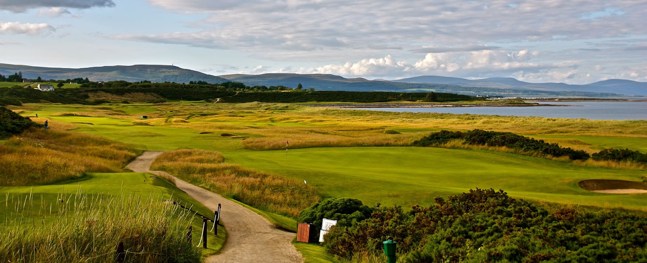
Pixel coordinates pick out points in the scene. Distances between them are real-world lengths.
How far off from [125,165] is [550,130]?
52.8 m

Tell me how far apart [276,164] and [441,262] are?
23.4m

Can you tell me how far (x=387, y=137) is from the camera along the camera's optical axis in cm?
4778

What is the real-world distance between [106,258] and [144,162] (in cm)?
2556

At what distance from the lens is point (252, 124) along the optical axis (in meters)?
75.3

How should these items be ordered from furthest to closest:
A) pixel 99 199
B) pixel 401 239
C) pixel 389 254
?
1. pixel 99 199
2. pixel 401 239
3. pixel 389 254

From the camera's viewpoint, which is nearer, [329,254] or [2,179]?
[329,254]

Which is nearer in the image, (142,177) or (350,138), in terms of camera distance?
(142,177)

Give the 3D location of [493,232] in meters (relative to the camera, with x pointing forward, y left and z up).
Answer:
(11.86, -4.03, -2.39)

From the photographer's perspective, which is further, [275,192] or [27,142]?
[27,142]

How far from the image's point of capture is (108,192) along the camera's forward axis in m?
17.1

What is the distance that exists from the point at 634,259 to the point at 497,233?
3.01 m

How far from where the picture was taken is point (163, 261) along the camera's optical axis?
33.0 feet

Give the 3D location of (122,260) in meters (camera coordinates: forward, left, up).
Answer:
(9.25, 3.72, -2.39)

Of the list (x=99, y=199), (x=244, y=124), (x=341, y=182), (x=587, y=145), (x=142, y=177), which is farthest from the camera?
(x=244, y=124)

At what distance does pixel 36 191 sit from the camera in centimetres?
1606

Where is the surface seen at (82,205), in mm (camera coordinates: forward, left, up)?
(9812, 4737, -1445)

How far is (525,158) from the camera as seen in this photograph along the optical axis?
37031 millimetres

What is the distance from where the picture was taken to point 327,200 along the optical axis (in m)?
18.4

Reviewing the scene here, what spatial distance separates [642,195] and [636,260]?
17.7 meters

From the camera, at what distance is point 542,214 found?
13.1 m

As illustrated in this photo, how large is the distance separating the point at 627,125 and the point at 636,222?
216 ft

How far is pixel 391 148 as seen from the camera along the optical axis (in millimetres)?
42438
